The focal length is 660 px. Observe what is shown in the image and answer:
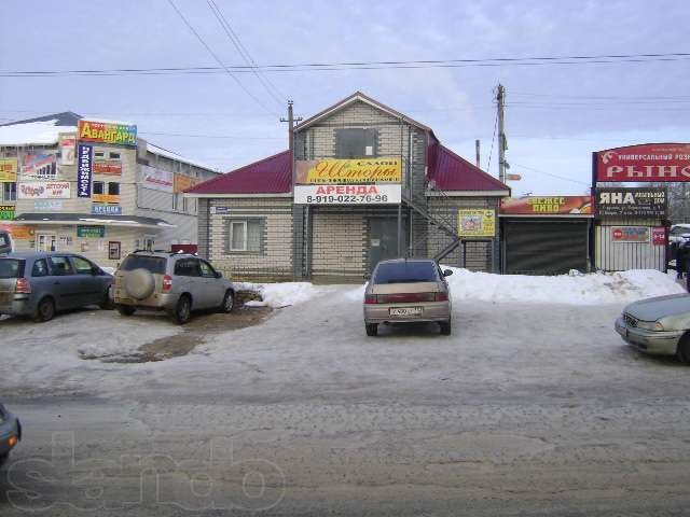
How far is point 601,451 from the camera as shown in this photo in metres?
5.71

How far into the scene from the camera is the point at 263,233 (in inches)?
1009

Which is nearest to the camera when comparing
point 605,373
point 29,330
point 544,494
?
point 544,494

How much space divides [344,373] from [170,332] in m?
5.64

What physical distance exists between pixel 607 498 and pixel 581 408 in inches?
103

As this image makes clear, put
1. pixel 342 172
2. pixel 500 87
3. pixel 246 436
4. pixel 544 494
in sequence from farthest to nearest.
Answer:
1. pixel 500 87
2. pixel 342 172
3. pixel 246 436
4. pixel 544 494

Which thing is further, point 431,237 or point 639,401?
point 431,237

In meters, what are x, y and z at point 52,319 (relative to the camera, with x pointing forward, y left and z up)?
(14.58, 6.50, -1.35)

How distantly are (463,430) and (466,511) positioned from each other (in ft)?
6.34

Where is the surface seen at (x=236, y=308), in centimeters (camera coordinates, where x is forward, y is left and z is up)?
(1777, 293, -136)

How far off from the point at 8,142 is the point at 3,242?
68.0 ft

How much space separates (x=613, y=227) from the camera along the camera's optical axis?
81.3ft

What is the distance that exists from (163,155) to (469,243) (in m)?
25.2

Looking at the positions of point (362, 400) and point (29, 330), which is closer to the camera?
point (362, 400)

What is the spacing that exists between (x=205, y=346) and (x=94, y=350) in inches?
76.1

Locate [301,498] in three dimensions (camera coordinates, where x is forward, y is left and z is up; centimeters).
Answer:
(479, 32, -175)

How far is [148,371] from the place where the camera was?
978 centimetres

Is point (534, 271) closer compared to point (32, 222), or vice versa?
point (534, 271)

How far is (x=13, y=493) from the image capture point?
488cm

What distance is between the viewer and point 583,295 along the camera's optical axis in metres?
16.8

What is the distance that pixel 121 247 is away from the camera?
39.9 metres

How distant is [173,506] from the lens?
4.65 meters

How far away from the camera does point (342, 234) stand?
25.1 metres
